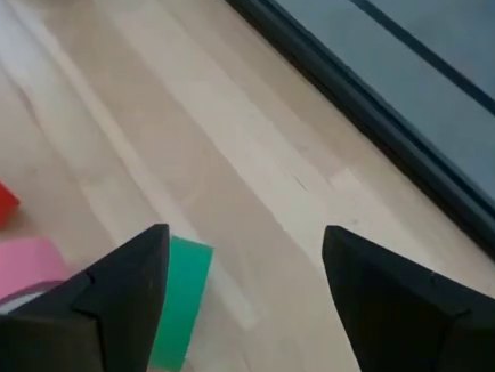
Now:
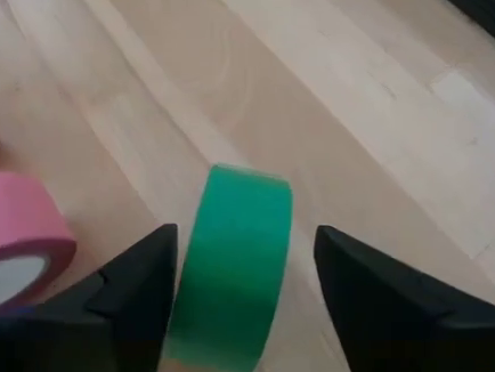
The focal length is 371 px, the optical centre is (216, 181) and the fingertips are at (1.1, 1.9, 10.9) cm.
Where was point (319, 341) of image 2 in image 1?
[238, 357]
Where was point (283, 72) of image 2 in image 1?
[227, 166]
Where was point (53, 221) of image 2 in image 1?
[60, 269]
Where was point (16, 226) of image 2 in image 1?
[41, 272]
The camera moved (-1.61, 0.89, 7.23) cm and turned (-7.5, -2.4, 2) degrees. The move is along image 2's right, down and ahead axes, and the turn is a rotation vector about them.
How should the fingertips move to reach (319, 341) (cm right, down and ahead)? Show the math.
Same point in image 1: (238, 357)
Lens distortion: small
Without the rotation = (238, 357) rotated by (7.5, 2.4, -2) degrees = (257, 300)
Shift in x = 257 − 319 = -62 px
Pixels from centre = 257 − 216 = 41 px
Depth = (focal length × move right − pixels from centre × move ahead) ÷ shift = (371 × (-1.61) − 41 × 7.23) ÷ (-62) = (-597.31 − 296.43) ÷ (-62) = -893.74 ÷ (-62) = 14.4 cm
Right of the camera = (x − centre x) × depth ÷ focal length = (319 − 216) × 14.4 ÷ 371 = 4.0 cm
Down from the camera = (y − centre y) × depth ÷ focal length = (341 − 181) × 14.4 ÷ 371 = 6.2 cm
From the fingertips = (right, down, depth) − fingertips = (4.0, 6.2, 14.4) − (1.1, 1.9, 10.9) = (2.9, 4.3, 3.5) cm
Is that point where the fingertips would close? no
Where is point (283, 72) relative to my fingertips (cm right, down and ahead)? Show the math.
Same point in image 1: (227, 166)
Lens distortion: small
Without the rotation = (227, 166) rotated by (7.5, 2.4, -2) degrees = (241, 116)
Shift in y = 116 − 72 = 44 px
Pixels from centre = 116 − 181 = -65 px
Depth = (focal length × move down − pixels from centre × move ahead) ÷ shift = (371 × 0.89 − (-65) × 7.23) ÷ 44 = (330.19 − (-469.95)) ÷ 44 = 800.14 ÷ 44 = 18.2 cm
Right of the camera = (x − centre x) × depth ÷ focal length = (283 − 216) × 18.2 ÷ 371 = 3.3 cm
Down from the camera = (y − centre y) × depth ÷ focal length = (72 − 181) × 18.2 ÷ 371 = -5.3 cm
From the fingertips = (right, down, depth) − fingertips = (3.3, -5.3, 18.2) − (1.1, 1.9, 10.9) = (2.2, -7.2, 7.3) cm
Is that point where the fingertips would close? no
